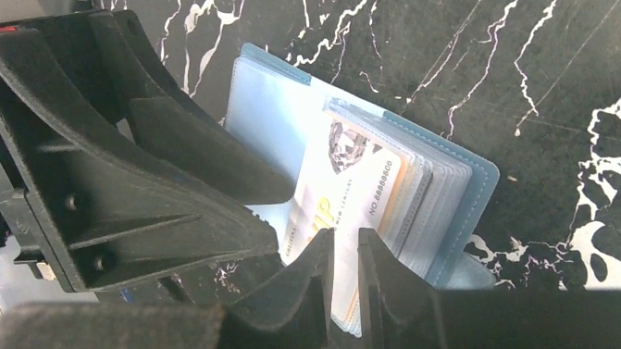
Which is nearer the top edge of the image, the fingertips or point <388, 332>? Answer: The fingertips are closer to the top edge than point <388, 332>.
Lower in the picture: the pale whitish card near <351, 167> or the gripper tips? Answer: The gripper tips are lower in the picture.
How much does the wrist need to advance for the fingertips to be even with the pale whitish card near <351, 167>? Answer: Moving straight along its axis, the tool tip reaches the level of the pale whitish card near <351, 167> after 3.1 cm.
